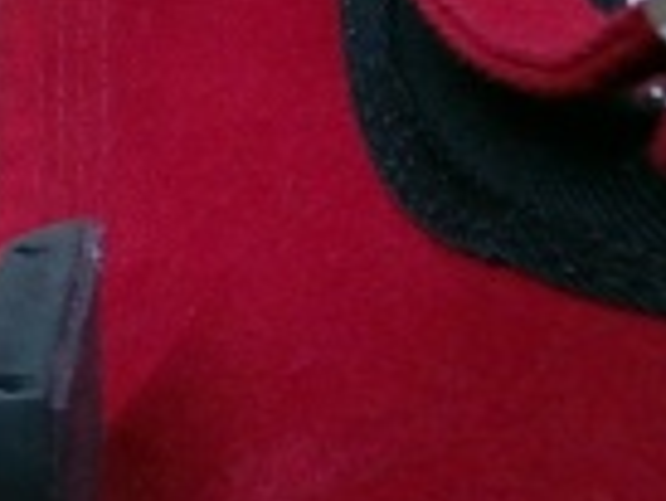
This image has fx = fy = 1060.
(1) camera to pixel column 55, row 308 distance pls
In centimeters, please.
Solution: 9.3
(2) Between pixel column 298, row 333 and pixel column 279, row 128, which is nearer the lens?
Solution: pixel column 298, row 333
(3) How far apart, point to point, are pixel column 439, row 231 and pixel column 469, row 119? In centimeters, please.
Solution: 1.9
